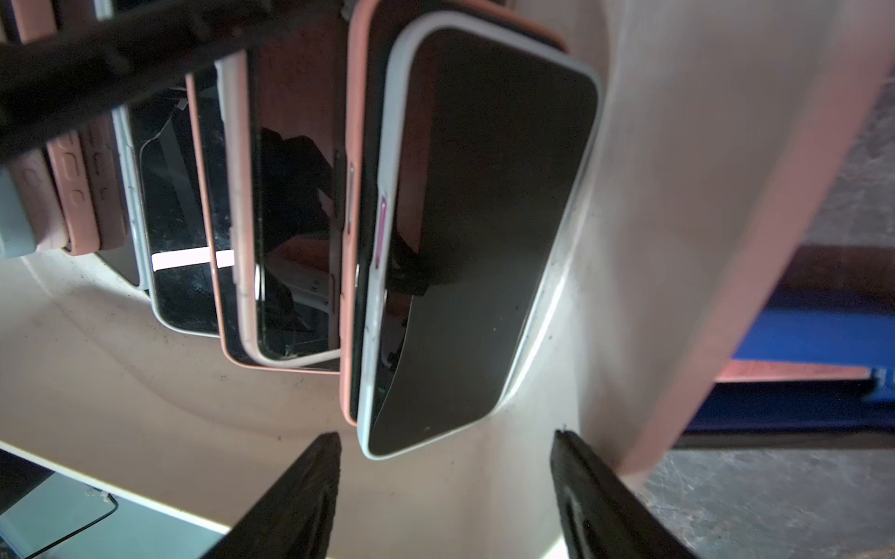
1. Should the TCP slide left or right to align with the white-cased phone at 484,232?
Right
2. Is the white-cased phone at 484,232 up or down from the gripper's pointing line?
Up
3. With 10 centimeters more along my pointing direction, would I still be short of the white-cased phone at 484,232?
No
